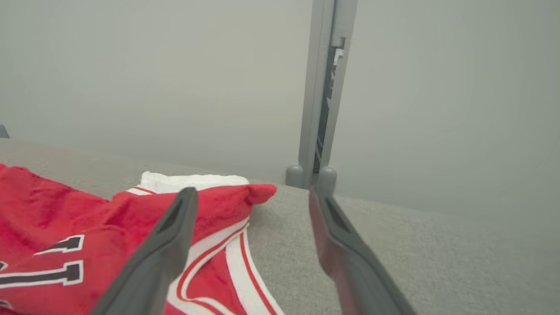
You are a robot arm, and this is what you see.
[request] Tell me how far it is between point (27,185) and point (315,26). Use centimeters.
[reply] 47.9 centimeters
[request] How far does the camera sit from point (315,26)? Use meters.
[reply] 0.508 meters
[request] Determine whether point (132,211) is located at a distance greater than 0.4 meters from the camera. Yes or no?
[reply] no
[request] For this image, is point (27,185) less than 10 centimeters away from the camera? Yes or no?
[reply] no
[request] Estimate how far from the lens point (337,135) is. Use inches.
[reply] 23.8 inches
